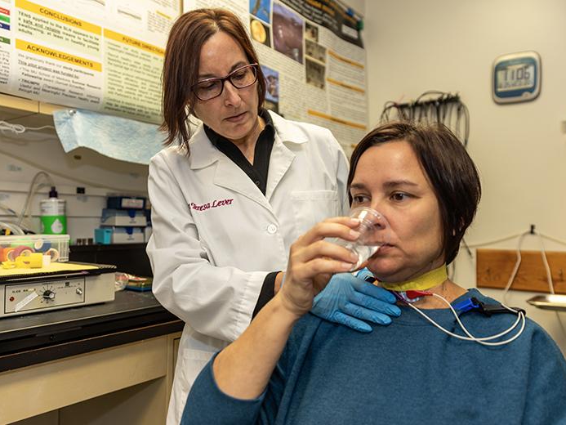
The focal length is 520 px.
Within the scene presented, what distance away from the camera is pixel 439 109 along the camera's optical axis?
305cm

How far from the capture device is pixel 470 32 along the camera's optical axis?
294 cm

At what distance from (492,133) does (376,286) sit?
2156 millimetres

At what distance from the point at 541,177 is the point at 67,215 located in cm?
233

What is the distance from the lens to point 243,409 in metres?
0.87

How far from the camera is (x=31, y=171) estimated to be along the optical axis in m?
2.10

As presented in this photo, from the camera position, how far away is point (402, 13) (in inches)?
126

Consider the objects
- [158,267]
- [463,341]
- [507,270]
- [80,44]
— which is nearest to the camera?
[463,341]

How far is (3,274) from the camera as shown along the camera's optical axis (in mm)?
1477

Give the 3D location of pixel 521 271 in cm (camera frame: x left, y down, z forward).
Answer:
(-129, 32, 276)

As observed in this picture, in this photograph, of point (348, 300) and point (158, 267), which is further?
point (158, 267)

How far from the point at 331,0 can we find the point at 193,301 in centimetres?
235

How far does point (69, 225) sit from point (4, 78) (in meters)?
0.70

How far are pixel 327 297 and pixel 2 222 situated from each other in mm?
1435

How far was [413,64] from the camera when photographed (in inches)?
124

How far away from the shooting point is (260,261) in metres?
1.42

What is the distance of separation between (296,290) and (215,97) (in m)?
0.67

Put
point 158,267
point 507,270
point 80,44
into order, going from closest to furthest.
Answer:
point 158,267, point 80,44, point 507,270

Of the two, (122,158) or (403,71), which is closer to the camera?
(122,158)

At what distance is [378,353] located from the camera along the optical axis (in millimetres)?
964

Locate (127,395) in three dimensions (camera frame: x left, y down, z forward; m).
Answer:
(0.55, 0.65, 1.89)

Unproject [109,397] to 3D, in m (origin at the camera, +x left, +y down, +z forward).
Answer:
(0.64, 0.68, 1.96)

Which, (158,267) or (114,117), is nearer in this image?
(158,267)
